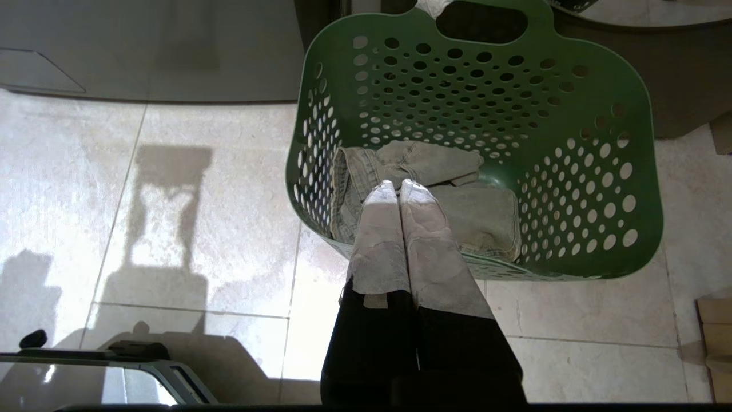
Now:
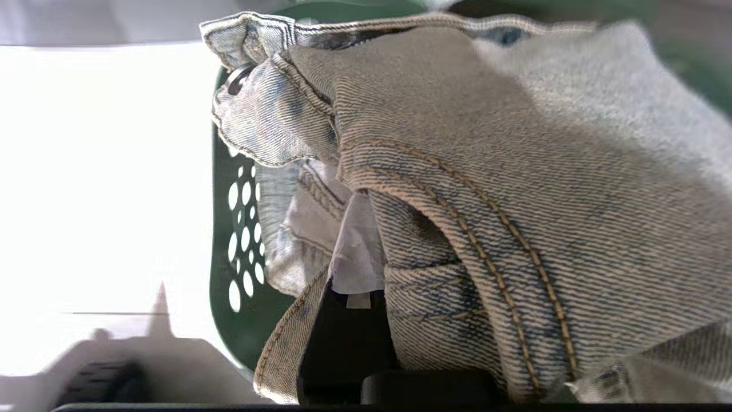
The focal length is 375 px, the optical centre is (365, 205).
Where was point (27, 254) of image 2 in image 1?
[113, 240]
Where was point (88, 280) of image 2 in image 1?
[155, 266]
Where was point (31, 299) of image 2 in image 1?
[105, 279]
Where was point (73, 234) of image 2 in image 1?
[153, 227]
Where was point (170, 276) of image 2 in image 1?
[223, 266]
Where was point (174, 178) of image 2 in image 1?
[242, 188]
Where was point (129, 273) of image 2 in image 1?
[190, 262]
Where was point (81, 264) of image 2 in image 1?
[153, 251]
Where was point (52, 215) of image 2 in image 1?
[142, 210]
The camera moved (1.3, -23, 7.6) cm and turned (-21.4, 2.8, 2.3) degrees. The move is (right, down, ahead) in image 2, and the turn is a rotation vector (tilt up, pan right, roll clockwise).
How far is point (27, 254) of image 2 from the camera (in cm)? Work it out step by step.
In image 1: (113, 240)
Lens distortion: small
Without the rotation = (113, 240) rotated by (21.4, -2.8, -2.3) degrees = (76, 107)
Parallax in y = 107 - 254 = -147 px
Pixels from centre = 107 - 205 = -98 px
Depth = (focal length · move down - pixels from centre · move ahead) / parallax = (375 · (-23) - (-98) · 7.6) / (-147) = (-8625 - (-744.8)) / (-147) = -7880.2 / (-147) = 53.6 cm
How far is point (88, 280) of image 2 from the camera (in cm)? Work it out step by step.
In image 1: (155, 266)
Lens distortion: small
Without the rotation = (155, 266) rotated by (21.4, -2.8, -2.3) degrees = (129, 133)
Parallax in y = 133 - 280 = -147 px
Pixels from centre = 133 - 205 = -72 px
Depth = (focal length · move down - pixels from centre · move ahead) / parallax = (375 · (-23) - (-72) · 7.6) / (-147) = (-8625 - (-547.2)) / (-147) = -8077.8 / (-147) = 55.0 cm
